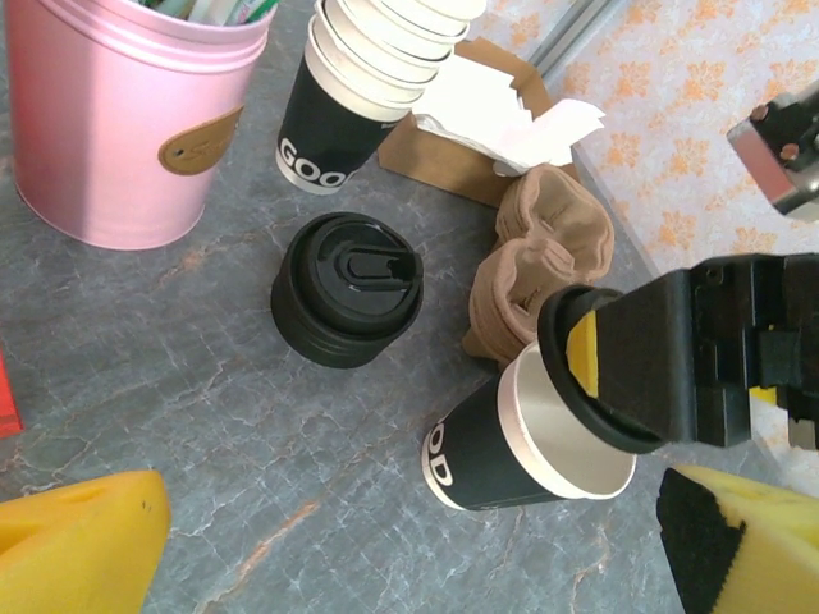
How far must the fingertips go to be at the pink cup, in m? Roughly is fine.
0.21
